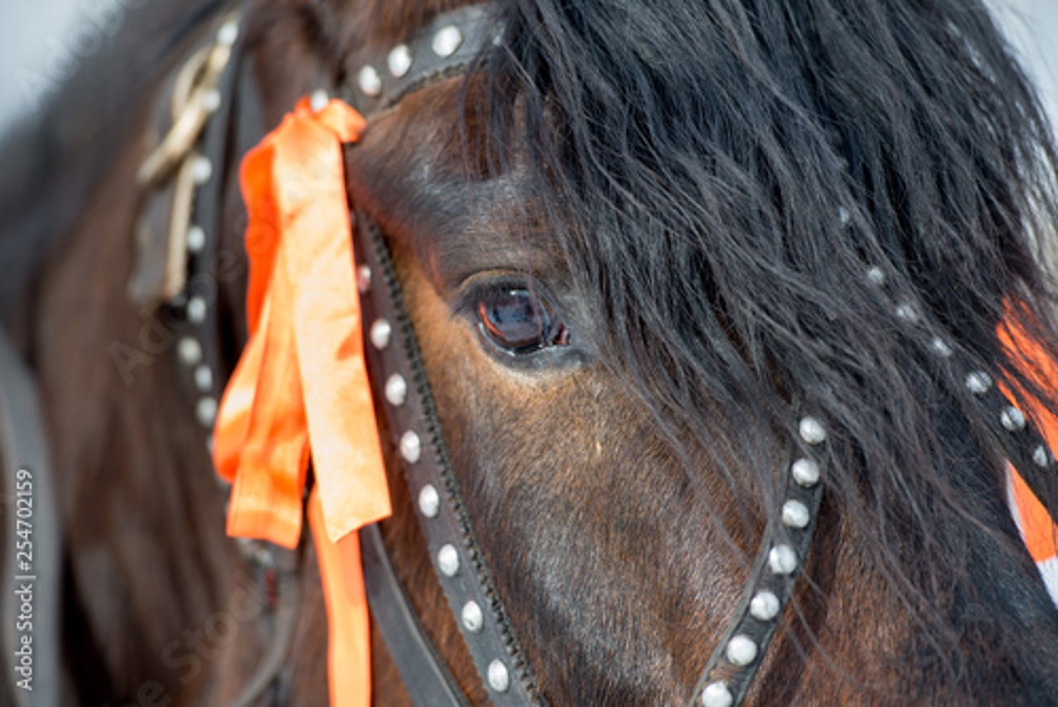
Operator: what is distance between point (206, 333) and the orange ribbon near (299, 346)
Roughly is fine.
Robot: ~14 centimeters
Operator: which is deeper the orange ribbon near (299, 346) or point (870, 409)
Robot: the orange ribbon near (299, 346)
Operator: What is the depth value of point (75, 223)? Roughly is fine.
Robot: ~84 centimeters
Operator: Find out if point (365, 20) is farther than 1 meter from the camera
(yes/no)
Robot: no
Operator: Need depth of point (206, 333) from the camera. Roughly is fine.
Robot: ~75 centimeters
